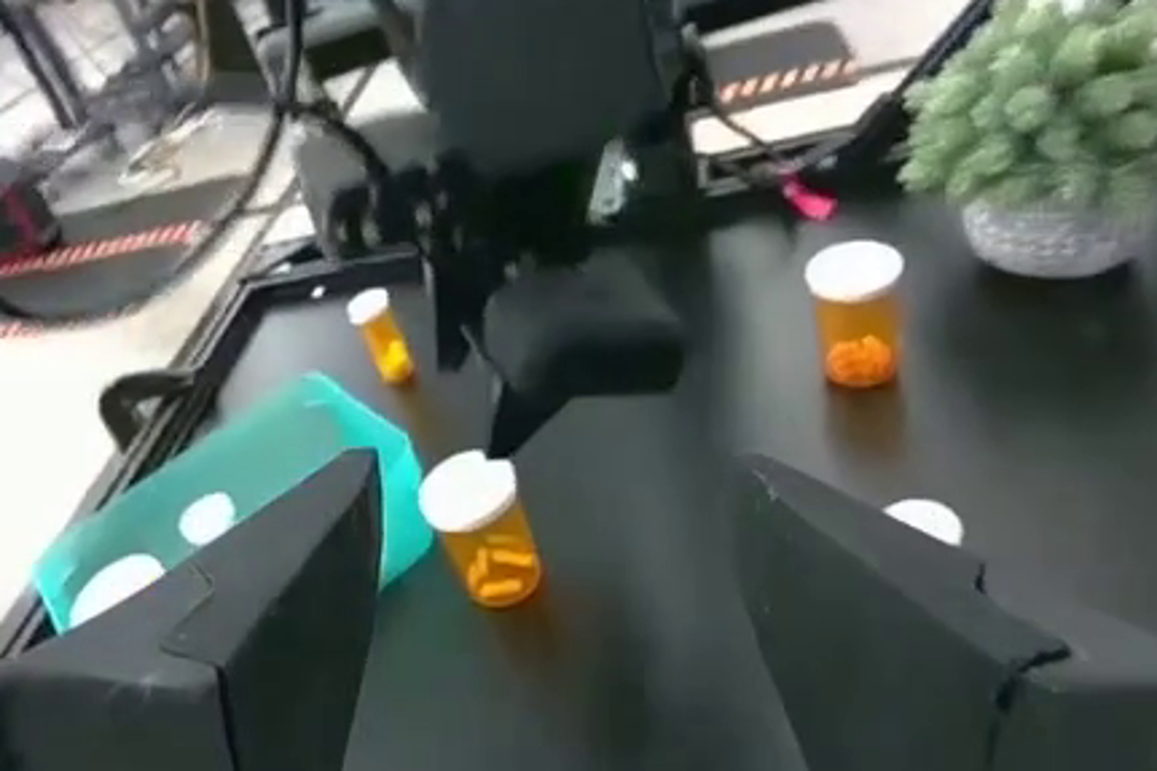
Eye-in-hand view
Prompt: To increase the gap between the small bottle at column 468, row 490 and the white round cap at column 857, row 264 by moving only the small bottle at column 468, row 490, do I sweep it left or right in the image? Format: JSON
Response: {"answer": "left"}

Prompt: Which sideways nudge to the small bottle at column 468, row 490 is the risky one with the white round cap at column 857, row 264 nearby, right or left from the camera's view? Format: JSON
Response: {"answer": "right"}

